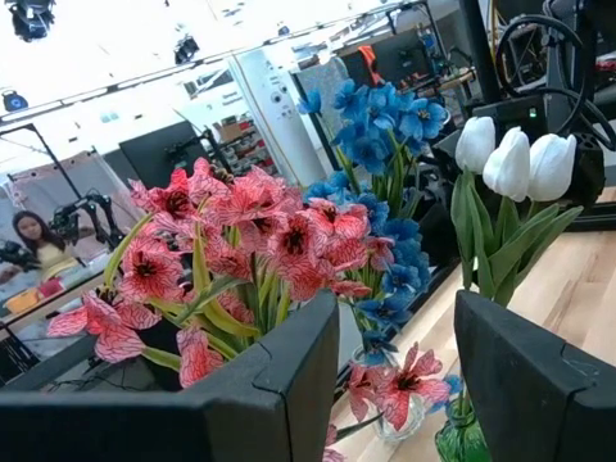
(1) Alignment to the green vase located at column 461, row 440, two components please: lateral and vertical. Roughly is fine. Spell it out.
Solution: three inches to the right; ten inches down
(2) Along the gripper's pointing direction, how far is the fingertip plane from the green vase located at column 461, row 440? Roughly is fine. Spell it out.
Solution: eight inches
